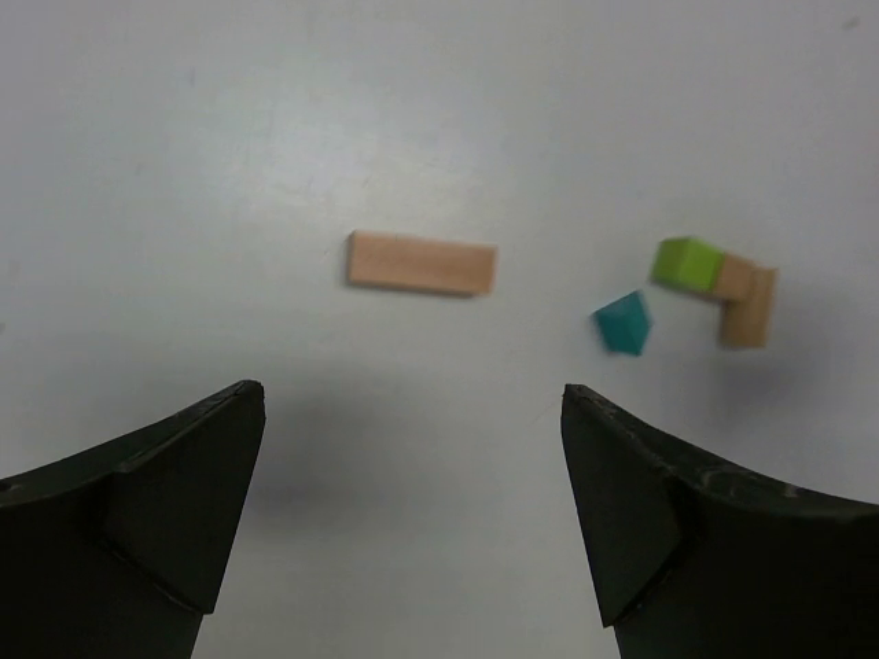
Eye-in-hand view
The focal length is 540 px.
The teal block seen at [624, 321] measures 1.2 in across.
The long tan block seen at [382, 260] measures 1.0 in across.
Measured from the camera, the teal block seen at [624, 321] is 12.6 in away.
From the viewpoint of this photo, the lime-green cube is 12.5 in away.
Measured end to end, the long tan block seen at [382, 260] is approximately 3.0 in.
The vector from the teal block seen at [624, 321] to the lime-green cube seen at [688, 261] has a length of 2.1 in.
